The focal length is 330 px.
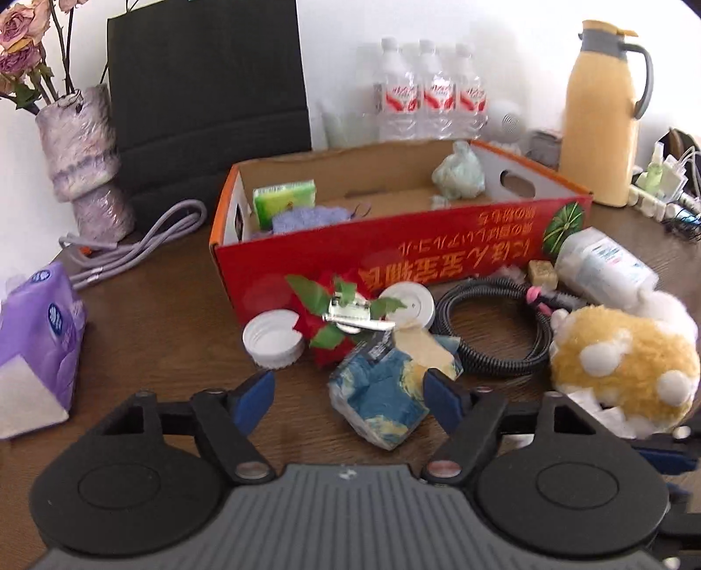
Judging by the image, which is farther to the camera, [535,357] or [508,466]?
[535,357]

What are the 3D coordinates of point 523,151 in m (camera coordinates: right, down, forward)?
(0.358, -0.292, 0.560)

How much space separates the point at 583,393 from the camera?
0.446 ft

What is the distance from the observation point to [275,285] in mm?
212

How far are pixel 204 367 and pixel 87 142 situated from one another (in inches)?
14.51

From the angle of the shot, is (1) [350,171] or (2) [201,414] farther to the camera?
(1) [350,171]

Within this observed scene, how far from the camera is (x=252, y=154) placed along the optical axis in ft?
1.218

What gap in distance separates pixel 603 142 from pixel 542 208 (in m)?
0.312

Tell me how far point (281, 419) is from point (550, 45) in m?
0.770

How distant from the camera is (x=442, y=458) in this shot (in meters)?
0.063

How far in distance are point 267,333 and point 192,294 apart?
11.5 centimetres

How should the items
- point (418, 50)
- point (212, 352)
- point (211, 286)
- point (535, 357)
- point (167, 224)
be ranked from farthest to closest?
1. point (418, 50)
2. point (167, 224)
3. point (211, 286)
4. point (212, 352)
5. point (535, 357)

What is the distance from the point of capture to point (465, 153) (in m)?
0.366

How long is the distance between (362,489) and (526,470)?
0.034 meters

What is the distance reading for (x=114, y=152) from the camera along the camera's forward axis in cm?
34.1

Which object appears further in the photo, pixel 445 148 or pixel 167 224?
pixel 445 148

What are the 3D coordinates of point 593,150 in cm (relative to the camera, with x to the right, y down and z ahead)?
(38.1, -22.4, 36.9)

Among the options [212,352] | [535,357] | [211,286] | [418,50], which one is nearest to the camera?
[535,357]

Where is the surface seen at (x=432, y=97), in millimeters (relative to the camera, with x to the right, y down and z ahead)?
(126, -298, 424)

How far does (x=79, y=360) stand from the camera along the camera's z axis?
20.8cm

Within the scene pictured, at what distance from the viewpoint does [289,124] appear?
35.9 cm

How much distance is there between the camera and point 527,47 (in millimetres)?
427

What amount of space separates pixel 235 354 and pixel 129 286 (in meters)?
0.184
